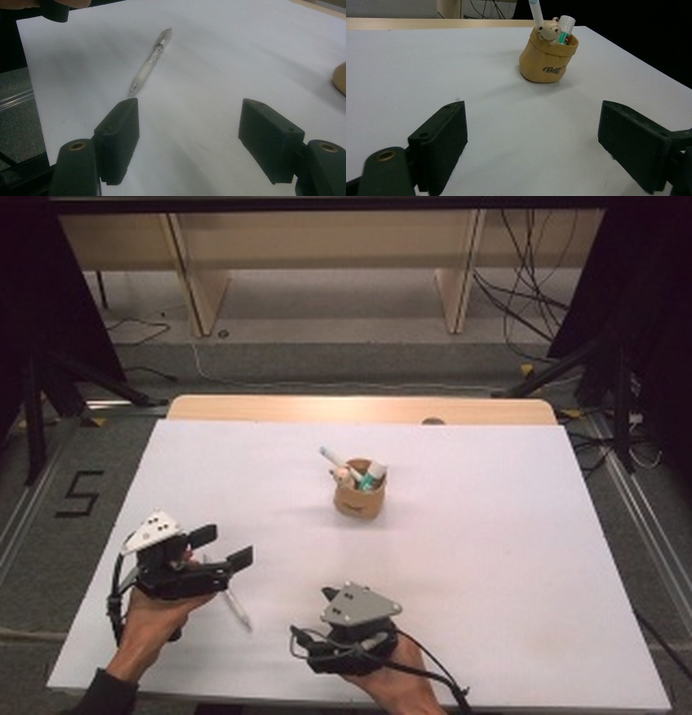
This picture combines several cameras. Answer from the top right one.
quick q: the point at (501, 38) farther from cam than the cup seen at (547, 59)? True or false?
True
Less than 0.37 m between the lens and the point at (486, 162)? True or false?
True
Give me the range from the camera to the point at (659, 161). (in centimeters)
7 cm from the camera.
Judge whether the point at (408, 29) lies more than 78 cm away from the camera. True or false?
False
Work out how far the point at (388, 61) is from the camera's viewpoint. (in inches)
Somewhere near 10 in.
